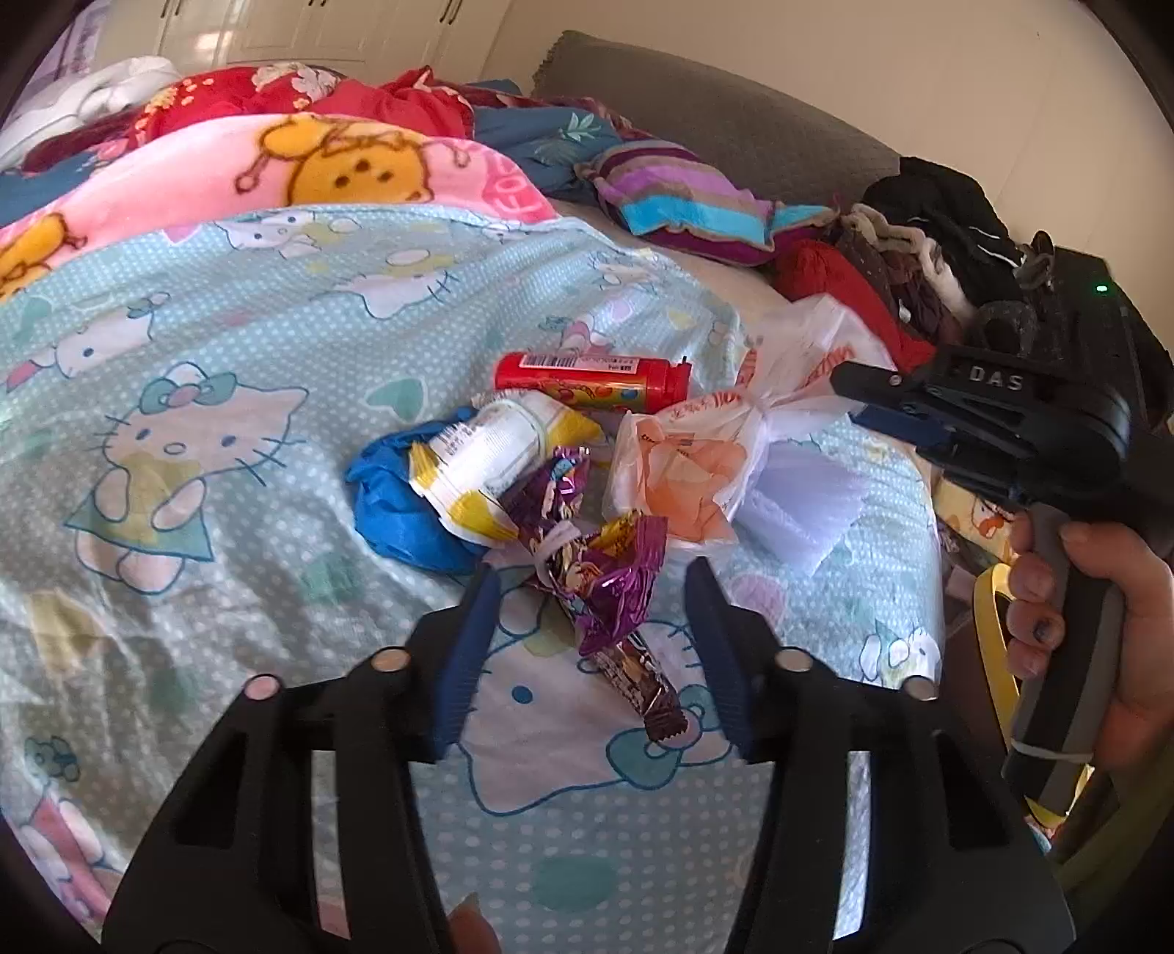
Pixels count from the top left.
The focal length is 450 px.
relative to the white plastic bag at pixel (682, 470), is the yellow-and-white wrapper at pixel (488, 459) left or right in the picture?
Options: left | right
left
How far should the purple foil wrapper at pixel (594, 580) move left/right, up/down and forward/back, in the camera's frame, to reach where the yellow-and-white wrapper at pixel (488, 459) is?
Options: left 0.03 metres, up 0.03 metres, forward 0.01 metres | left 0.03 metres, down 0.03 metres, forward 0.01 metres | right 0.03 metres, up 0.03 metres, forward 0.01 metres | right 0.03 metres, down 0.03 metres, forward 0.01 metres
left 0.03 metres, up 0.03 metres, forward 0.01 metres
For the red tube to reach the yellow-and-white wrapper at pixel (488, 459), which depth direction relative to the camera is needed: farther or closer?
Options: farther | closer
closer
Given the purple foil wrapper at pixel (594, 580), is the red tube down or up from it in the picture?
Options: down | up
up
